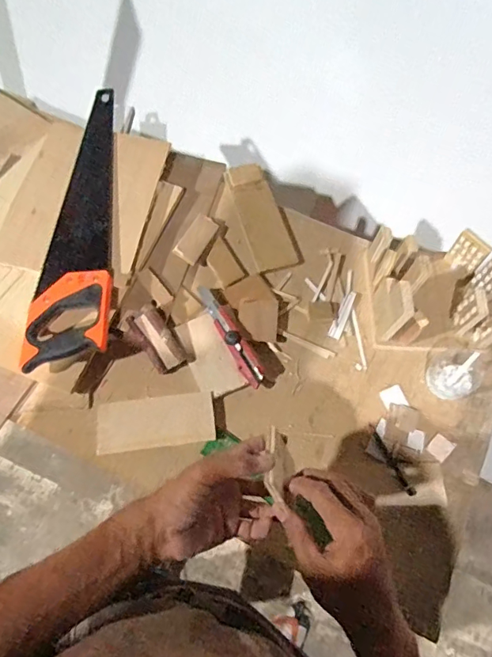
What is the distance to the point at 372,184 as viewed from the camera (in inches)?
43.21

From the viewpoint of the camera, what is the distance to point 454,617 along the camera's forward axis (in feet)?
4.123

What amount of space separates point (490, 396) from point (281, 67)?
82.6cm

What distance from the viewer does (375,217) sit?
1122 mm

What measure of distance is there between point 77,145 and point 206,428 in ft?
1.671

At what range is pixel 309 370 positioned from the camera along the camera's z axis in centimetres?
69.1

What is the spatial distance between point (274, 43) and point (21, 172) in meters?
0.641

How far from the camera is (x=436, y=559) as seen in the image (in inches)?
23.36

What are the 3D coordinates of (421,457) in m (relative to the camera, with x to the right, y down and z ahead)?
(0.250, 0.183, 0.643)

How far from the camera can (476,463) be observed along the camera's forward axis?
2.125ft

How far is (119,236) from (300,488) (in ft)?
1.541

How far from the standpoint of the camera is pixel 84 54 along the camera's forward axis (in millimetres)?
1093

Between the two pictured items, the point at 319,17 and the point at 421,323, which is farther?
the point at 319,17

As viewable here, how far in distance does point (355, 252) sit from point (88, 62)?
83.7 centimetres

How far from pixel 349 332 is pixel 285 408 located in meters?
0.161

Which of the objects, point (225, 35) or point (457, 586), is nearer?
point (225, 35)

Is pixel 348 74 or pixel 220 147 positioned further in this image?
pixel 220 147

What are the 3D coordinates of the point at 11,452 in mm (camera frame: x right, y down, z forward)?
(-693, 366, 1334)

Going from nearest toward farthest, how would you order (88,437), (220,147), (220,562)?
(88,437), (220,147), (220,562)

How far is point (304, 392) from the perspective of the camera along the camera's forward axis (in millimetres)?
681

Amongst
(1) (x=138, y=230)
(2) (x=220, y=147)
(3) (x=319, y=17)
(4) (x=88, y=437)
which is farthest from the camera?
(2) (x=220, y=147)

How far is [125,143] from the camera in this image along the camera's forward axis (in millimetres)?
753

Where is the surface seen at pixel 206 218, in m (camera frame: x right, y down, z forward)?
(-0.068, -0.186, 0.766)
